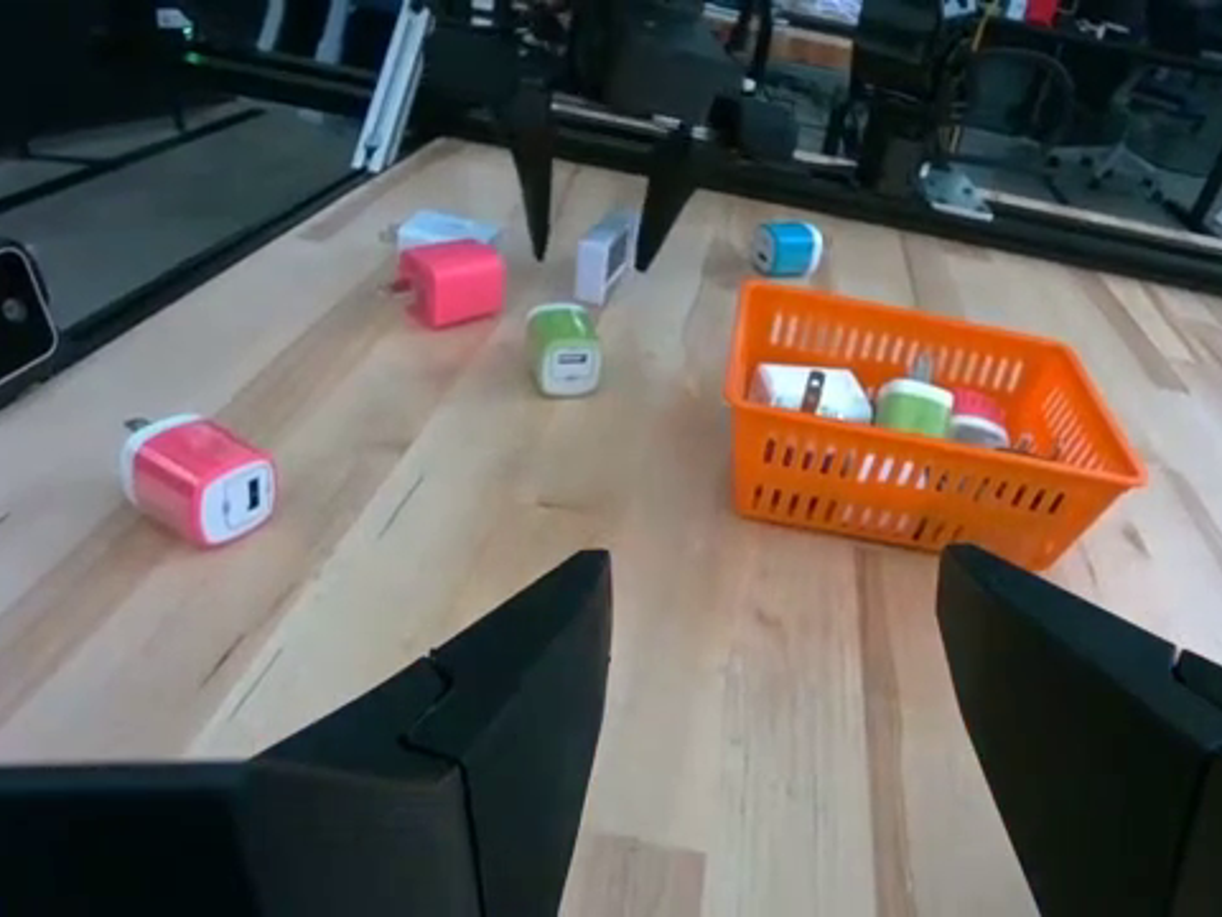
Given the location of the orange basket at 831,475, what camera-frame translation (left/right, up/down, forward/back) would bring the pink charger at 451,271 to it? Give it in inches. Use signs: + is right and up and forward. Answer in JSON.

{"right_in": 6.6, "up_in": -3.7, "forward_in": -3.5}

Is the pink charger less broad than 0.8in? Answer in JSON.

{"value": false}

